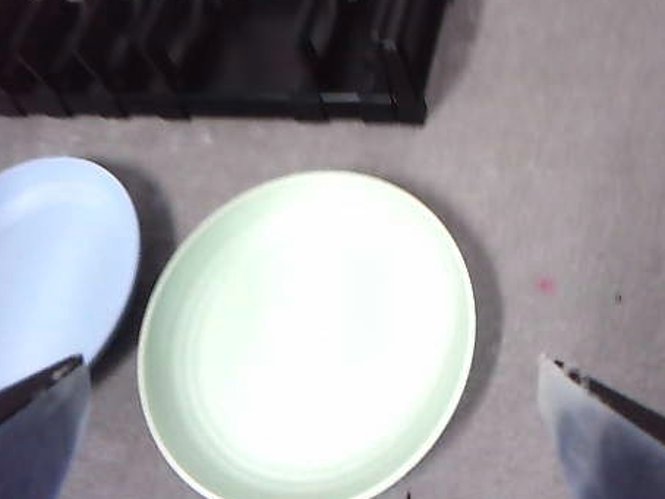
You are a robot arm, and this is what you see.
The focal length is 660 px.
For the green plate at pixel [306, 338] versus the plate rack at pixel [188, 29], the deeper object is the plate rack.
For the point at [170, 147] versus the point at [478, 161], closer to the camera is the point at [478, 161].
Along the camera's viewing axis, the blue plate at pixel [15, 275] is 486 millimetres out.
